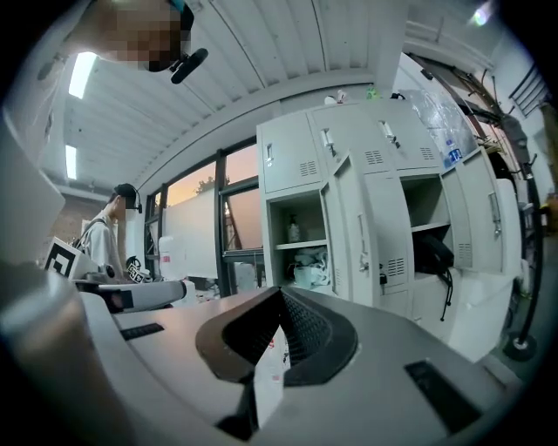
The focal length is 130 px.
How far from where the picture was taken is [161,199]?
211.2 centimetres

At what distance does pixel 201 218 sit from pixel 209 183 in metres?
0.522

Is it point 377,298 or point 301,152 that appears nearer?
point 377,298

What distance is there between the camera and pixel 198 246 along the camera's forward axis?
163.2cm

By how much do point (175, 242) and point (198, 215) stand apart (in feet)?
2.357

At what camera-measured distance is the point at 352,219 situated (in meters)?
0.317

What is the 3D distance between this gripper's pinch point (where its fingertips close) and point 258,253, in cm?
134.3

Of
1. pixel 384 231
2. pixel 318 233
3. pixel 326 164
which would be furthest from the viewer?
pixel 318 233

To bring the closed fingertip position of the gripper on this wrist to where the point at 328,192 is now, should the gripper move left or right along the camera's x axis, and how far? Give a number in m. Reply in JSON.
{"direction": "right", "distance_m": 0.187}

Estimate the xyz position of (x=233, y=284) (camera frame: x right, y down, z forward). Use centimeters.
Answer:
(-58.3, 78.2, 152.7)

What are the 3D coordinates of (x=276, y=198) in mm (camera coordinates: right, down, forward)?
(-12, -109, 582)

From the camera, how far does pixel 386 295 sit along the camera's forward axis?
0.380m

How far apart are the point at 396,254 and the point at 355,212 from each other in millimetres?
297

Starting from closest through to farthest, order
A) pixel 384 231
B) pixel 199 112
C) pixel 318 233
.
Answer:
pixel 384 231 → pixel 318 233 → pixel 199 112

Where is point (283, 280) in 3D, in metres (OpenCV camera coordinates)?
(0.023, 0.307, 0.659)

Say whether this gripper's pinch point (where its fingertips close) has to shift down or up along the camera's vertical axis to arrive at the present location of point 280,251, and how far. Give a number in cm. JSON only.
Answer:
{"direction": "down", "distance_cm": 9.6}

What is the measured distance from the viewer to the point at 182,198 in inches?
77.06

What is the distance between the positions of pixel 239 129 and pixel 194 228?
1473mm

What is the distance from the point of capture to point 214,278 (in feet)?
4.903

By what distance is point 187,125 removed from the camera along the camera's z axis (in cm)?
138.4

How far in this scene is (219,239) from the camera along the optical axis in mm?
1464

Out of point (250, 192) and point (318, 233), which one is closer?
point (318, 233)

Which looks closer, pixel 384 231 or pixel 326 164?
pixel 384 231

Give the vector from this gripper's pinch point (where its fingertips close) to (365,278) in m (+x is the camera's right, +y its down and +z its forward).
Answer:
(0.202, 0.073, 0.148)

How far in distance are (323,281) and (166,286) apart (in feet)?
1.964

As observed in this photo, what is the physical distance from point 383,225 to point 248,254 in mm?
1293

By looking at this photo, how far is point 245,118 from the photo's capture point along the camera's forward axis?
129.8 centimetres
